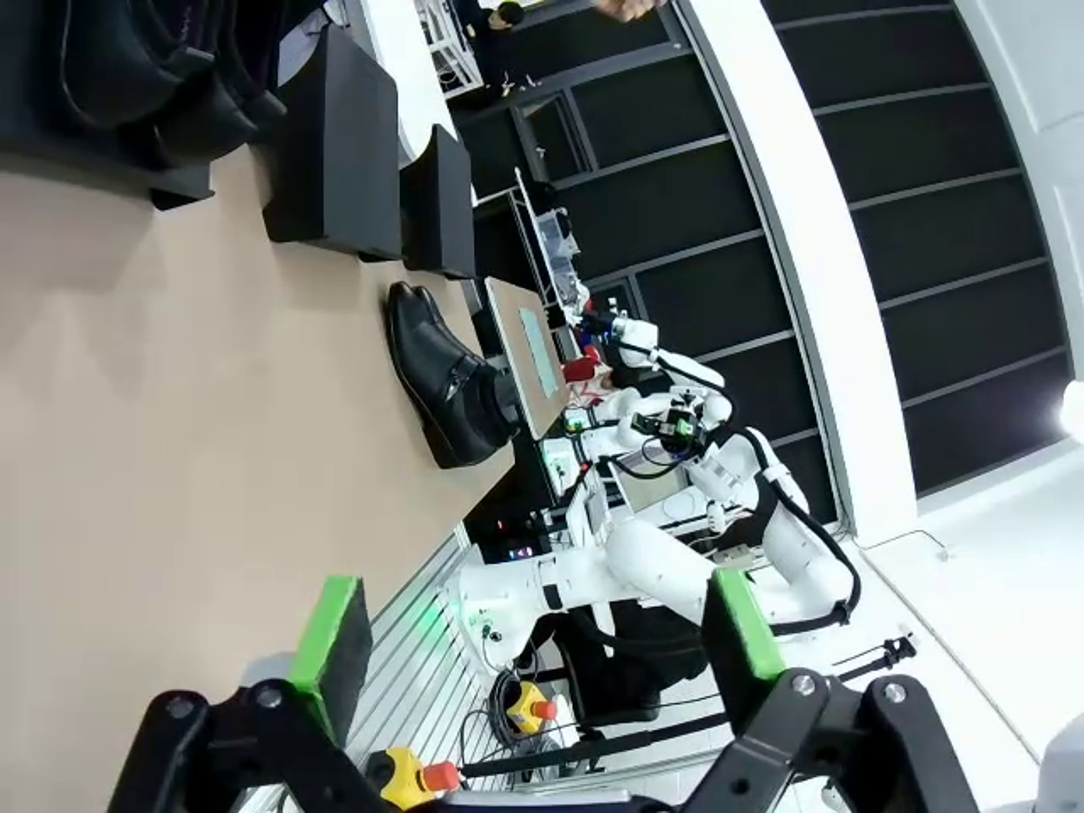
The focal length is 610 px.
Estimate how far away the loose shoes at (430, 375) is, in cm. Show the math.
Physical size ≈ 11.2 cm
Edge pixels: (404, 387), (478, 354)
Size in pixels = √((478 - 404)² + (387 - 354)²) = 81 px
Depth = focal length · physical size / size in pixels = 610 · 11.2 / 81 = 84.3 cm
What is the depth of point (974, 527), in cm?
366.4
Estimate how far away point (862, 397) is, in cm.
418.9
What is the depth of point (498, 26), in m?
4.23
